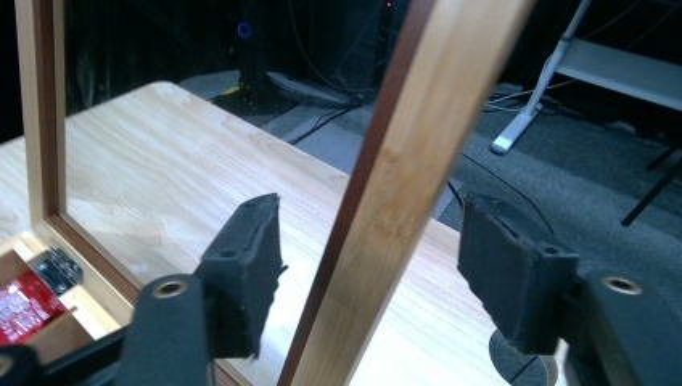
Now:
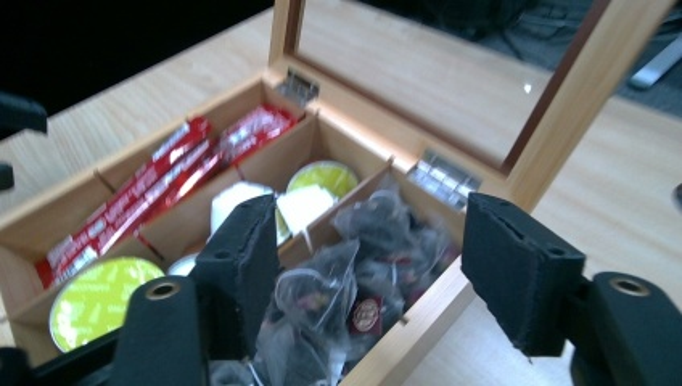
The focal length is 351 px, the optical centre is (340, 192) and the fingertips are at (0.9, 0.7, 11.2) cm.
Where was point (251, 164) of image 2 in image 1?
out of view
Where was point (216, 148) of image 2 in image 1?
out of view
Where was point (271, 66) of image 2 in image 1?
[33, 230]
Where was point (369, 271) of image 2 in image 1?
out of view
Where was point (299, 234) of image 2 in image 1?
out of view
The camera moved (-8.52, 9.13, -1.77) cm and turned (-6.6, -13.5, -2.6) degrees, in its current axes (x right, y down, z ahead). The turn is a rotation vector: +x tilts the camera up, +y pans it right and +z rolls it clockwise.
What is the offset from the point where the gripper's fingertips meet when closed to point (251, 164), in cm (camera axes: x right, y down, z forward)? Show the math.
Same point in image 1: out of view, so can't triangulate
Depth: about 22.9 cm
Right of the camera = (x - centre x) * depth / focal length = (251 - 340) * 22.9 / 351 = -5.8 cm
Down from the camera = (y - centre y) * depth / focal length = (164 - 192) * 22.9 / 351 = -1.8 cm
From the fingertips = (right, down, depth) - fingertips = (-5.8, -1.8, 22.9) - (0.9, 0.7, 11.2) = (-6.7, -2.5, 11.7) cm
Would the fingertips close on that exact spot? no
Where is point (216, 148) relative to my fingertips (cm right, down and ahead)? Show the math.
Same point in image 1: out of view, so can't triangulate
Depth: about 24.4 cm
Right of the camera = (x - centre x) * depth / focal length = (216 - 340) * 24.4 / 351 = -8.6 cm
Down from the camera = (y - centre y) * depth / focal length = (148 - 192) * 24.4 / 351 = -3.1 cm
From the fingertips = (right, down, depth) - fingertips = (-8.6, -3.1, 24.4) - (0.9, 0.7, 11.2) = (-9.5, -3.8, 13.2) cm
Would the fingertips close on that exact spot? no
